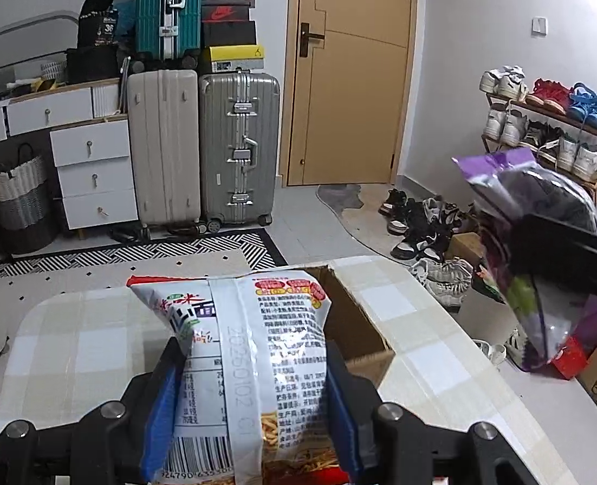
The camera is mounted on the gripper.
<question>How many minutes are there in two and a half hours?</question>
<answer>150 minutes</answer>
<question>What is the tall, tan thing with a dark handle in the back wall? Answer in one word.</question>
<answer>Door</answer>
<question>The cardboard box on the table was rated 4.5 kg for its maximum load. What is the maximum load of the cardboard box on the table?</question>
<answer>4.5 kg</answer>
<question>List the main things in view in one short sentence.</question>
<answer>There is a food packet in a gripper, a checked tablecloth, a cardboard box, suitcases, white drawers and many shoes.</answer>
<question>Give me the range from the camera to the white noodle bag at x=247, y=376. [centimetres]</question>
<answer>9.8</answer>
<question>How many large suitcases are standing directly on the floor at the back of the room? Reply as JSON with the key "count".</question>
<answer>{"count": 2}</answer>
